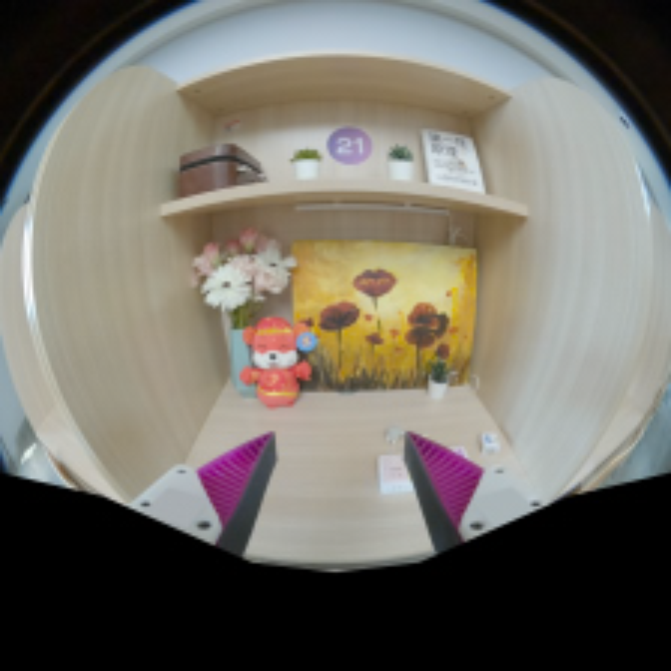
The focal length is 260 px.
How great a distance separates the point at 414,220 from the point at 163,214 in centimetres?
60.8

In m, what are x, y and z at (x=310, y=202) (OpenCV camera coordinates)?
(-0.064, -0.325, 0.585)

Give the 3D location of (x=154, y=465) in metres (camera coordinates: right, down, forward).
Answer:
(-0.348, 0.251, 0.358)

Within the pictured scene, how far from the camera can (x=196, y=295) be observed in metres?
0.583

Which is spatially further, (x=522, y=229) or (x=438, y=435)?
(x=438, y=435)

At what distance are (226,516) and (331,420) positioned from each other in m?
0.565

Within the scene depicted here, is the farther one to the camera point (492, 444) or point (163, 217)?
point (492, 444)

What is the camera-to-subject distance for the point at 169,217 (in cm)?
42.3

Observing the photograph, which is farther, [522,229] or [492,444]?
[492,444]

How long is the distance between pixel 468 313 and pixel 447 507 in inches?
26.69

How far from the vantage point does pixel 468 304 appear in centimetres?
65.2

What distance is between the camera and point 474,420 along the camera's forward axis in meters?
0.574

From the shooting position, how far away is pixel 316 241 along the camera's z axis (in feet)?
2.057

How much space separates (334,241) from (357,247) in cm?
6.1

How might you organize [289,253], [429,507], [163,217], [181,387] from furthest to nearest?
[289,253], [181,387], [163,217], [429,507]

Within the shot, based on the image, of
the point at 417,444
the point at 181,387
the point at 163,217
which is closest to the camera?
the point at 417,444

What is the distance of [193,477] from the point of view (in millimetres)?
88

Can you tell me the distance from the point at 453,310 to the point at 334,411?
41.5cm

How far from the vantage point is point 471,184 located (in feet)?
1.689

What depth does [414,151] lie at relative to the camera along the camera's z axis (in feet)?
1.813

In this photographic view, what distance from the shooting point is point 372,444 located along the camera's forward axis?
1.764 ft

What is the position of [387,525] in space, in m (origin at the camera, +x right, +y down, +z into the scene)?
(0.089, 0.327, 0.353)

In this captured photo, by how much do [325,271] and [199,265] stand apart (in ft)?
1.023
